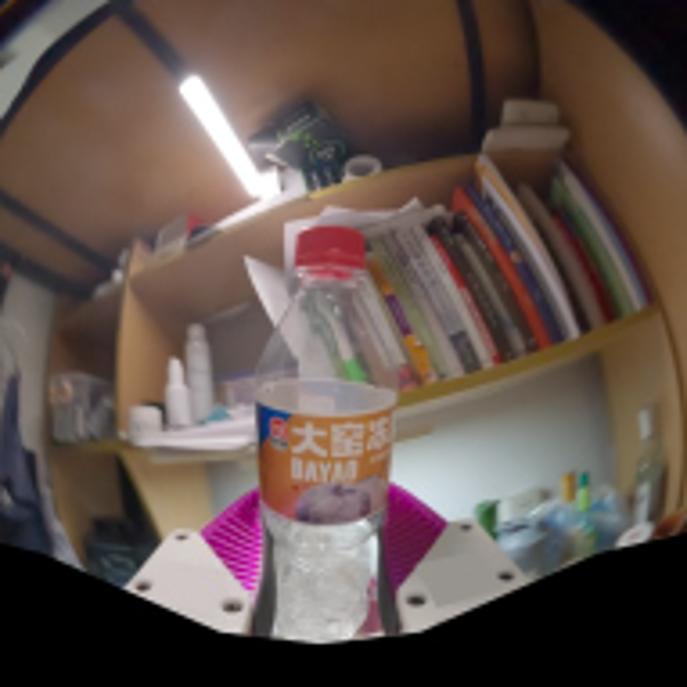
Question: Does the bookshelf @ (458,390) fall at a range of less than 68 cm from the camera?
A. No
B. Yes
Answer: B

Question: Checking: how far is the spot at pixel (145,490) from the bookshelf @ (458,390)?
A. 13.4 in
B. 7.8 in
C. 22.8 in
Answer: C

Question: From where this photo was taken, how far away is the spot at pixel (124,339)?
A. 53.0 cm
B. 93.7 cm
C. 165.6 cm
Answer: A

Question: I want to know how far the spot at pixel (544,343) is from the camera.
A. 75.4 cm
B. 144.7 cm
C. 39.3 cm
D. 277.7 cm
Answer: C

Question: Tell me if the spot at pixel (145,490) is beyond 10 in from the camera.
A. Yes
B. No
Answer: A

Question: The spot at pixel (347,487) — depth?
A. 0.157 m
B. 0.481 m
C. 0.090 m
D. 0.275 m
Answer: C

